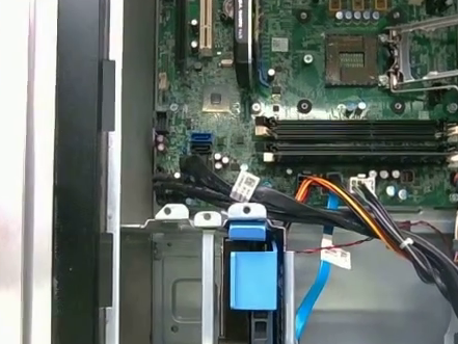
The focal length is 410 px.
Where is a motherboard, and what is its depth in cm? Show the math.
Position in the image: (276, 59)
Opposite edges: (156, 88), (445, 88)
Size in pixels = 445 - 156 = 289 px
True size ≈ 22.5 cm
Depth = focal length * true size / size in pixels = 410 * 22.5 / 289 = 31.9 cm
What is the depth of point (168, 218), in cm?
18.7
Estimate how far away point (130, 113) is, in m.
0.258
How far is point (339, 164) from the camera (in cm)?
31.8
